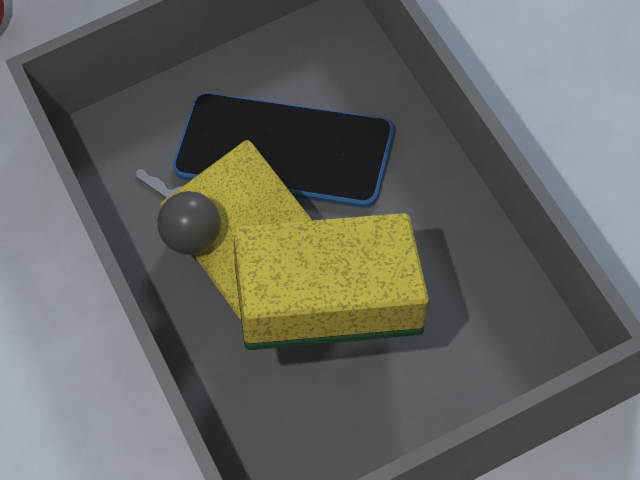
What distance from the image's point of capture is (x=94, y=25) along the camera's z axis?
0.92 meters

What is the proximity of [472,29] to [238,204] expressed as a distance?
233mm

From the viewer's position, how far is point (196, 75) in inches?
38.78

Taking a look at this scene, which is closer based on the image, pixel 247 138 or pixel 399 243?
pixel 399 243

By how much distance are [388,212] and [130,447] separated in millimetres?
229

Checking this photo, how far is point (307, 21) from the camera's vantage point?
999 millimetres

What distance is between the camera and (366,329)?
800 mm

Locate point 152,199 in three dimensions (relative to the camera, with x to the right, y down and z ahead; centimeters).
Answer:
(-11.5, -2.8, 93.9)

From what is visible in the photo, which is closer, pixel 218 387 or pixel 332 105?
pixel 218 387

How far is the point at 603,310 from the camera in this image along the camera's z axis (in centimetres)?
80.6

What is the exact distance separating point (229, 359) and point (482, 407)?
0.536ft

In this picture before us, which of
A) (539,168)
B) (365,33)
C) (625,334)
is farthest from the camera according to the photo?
(365,33)

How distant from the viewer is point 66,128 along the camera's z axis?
974 millimetres

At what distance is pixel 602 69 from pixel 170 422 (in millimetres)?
386

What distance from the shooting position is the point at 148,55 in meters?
0.97

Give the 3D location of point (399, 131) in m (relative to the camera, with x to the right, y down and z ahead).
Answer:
(0.055, -0.075, 0.946)

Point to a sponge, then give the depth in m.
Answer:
(329,281), 0.794 m

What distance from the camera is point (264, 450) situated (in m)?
0.84
